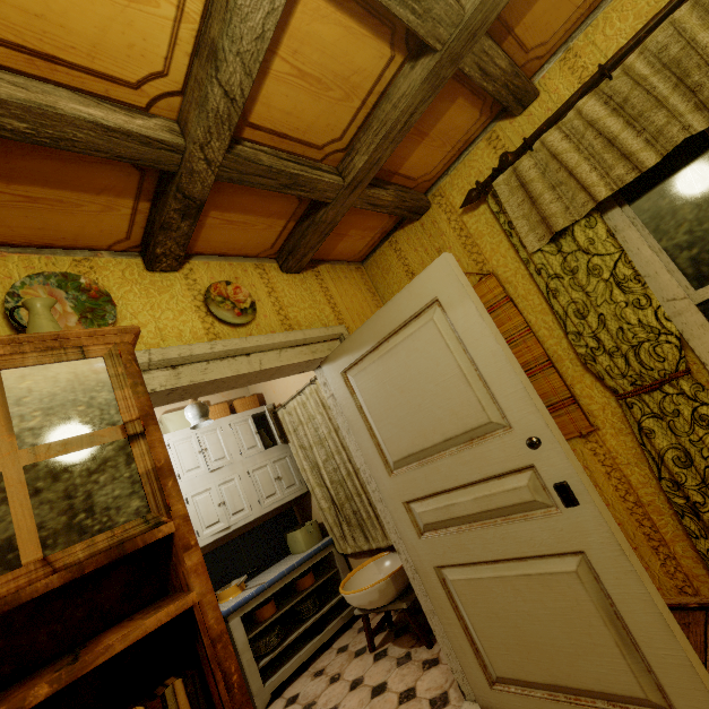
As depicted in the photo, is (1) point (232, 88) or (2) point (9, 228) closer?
(1) point (232, 88)

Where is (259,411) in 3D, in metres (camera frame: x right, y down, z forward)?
(-1.13, 0.67, 4.31)

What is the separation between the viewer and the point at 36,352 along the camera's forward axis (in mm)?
1059

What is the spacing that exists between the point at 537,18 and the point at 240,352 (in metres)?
2.19

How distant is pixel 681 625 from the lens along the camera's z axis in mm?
1848

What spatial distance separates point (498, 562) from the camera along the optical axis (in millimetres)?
1726

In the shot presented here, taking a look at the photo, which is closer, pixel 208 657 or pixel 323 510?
pixel 208 657

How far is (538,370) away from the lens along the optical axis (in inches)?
88.1

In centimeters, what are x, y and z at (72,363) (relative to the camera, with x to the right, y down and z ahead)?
(-86, 3, 111)

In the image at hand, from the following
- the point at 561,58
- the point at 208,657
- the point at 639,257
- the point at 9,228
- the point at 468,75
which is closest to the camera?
the point at 208,657

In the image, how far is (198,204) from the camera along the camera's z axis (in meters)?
1.66

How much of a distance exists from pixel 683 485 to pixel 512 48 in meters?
2.32

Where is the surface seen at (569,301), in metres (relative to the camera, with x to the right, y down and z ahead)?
(1.17, -0.29, 1.97)

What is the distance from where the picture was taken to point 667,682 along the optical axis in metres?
1.30

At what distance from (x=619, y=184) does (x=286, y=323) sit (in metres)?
1.89

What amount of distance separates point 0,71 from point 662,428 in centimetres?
293

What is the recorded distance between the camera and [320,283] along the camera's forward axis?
270 centimetres

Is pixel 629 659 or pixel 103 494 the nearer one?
pixel 103 494

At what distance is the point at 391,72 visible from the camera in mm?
1643

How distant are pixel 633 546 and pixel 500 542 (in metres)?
1.01

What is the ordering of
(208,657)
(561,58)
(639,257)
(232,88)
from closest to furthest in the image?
1. (208,657)
2. (232,88)
3. (639,257)
4. (561,58)

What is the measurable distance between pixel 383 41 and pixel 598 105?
3.56 ft

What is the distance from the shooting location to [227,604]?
322cm
